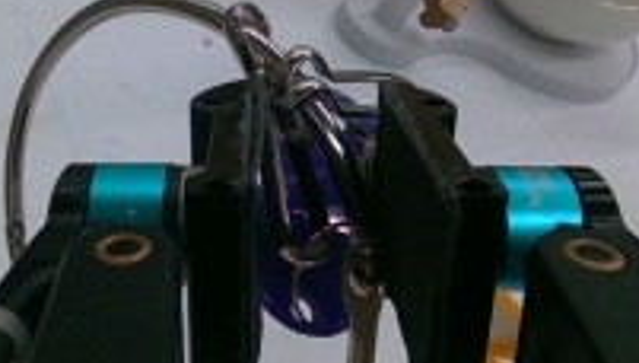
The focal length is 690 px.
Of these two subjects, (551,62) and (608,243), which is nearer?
(608,243)

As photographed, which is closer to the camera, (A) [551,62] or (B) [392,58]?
(B) [392,58]

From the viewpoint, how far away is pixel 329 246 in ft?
0.34

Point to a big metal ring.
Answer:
(55, 93)

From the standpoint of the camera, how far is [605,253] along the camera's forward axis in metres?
0.07

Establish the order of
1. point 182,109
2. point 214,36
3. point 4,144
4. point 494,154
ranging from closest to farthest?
point 4,144
point 182,109
point 214,36
point 494,154

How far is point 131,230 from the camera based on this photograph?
0.07 m

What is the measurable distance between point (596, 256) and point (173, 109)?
27.7 cm

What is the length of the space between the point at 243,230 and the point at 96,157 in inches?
9.31

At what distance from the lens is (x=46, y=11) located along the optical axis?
1.089ft

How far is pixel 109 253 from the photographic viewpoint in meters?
0.07

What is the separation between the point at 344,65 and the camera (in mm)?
399

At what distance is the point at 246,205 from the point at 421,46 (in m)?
0.36

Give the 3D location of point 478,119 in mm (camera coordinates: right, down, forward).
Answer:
(93, -38, 419)

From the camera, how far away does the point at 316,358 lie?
0.29m

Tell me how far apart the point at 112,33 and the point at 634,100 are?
14.27 inches

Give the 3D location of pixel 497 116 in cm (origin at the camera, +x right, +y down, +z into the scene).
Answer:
(10.6, -4.0, 42.7)

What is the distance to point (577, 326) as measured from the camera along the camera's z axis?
6.5cm
